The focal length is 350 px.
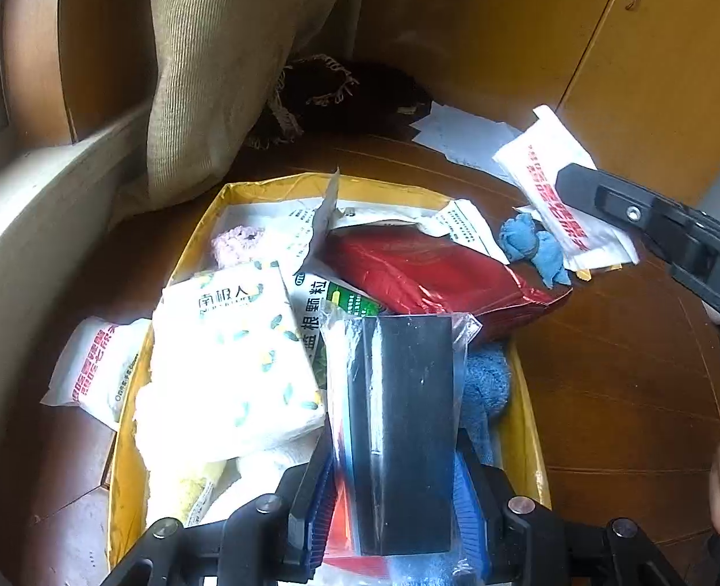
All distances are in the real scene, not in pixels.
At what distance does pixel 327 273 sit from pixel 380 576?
0.144 metres

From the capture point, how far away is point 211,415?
114 mm

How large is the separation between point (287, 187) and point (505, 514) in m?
0.253

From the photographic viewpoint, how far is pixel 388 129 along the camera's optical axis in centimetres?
45.2

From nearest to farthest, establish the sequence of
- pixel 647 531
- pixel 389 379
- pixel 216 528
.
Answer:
1. pixel 216 528
2. pixel 389 379
3. pixel 647 531

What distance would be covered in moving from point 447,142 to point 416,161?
0.102 m

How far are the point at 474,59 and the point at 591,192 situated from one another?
0.559 m

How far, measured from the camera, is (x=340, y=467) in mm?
101

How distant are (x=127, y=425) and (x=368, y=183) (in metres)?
0.223

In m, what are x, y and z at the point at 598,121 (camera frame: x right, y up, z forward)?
(0.450, 0.361, 0.518)

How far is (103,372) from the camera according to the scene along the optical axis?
16.5 cm

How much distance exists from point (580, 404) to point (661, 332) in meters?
0.211

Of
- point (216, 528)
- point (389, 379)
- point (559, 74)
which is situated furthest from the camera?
point (559, 74)

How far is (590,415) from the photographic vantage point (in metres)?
0.211

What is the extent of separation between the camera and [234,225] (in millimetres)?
266

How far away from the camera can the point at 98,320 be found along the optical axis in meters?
0.192

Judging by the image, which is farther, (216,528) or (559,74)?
(559,74)

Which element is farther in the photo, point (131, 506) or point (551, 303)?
point (551, 303)

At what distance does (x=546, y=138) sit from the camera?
129 millimetres

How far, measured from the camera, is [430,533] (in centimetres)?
9.0

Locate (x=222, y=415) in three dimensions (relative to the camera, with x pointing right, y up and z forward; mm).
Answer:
(-50, -42, 113)

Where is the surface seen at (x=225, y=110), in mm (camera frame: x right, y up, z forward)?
(-110, 150, 245)

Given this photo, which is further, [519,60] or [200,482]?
[519,60]
